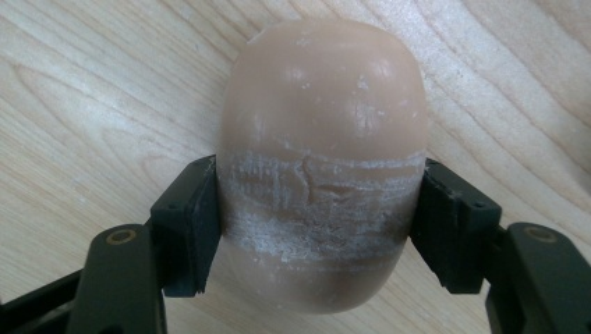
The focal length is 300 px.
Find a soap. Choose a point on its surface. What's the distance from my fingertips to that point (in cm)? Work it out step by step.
Where the fingertips would meet: at (318, 184), depth ≈ 11.2 cm
Soap: at (322, 141), depth ≈ 6.6 cm
Forward = object depth - fingertip depth = 6.6 - 11.2 = -4.6 cm
Right of the fingertips ≈ -0.3 cm
Down from the fingertips ≈ -1.2 cm
Straight-line distance = √(forward² + right² + down²) = √((-4.6)² + (-0.3)² + (-1.2)²) = 4.8 cm
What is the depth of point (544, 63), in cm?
8.7
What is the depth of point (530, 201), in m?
0.105
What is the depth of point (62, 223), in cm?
11.6
